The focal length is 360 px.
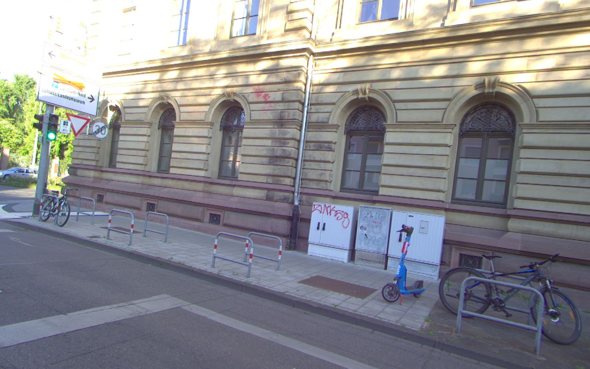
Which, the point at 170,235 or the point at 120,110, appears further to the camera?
the point at 120,110

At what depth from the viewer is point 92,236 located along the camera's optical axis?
8.78 meters

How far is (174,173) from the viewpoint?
41.9 feet

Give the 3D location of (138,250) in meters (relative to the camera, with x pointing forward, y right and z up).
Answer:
(7.78, -3.47, -1.40)

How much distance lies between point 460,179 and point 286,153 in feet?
15.2

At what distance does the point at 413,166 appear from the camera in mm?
9219

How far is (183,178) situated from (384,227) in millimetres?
7084

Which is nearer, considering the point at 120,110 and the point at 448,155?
the point at 448,155

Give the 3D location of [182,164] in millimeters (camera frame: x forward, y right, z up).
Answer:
(12566, -3955, 657)

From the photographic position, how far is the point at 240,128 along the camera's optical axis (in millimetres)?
12249

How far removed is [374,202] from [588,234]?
14.7 ft

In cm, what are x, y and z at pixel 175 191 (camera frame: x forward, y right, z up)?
(1256, -424, -24)

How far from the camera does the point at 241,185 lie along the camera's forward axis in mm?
11201

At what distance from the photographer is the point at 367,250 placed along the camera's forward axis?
29.4 feet

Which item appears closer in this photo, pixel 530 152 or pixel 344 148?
pixel 530 152

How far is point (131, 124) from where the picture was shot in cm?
1405

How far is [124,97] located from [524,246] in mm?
14265

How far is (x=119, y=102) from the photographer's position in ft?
48.0

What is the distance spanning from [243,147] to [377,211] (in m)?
4.69

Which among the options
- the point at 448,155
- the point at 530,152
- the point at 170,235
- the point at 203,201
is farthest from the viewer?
the point at 203,201

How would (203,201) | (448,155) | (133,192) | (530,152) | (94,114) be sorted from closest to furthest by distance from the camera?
(530,152), (448,155), (203,201), (94,114), (133,192)

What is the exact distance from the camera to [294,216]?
10.2 m

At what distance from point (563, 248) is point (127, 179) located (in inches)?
535
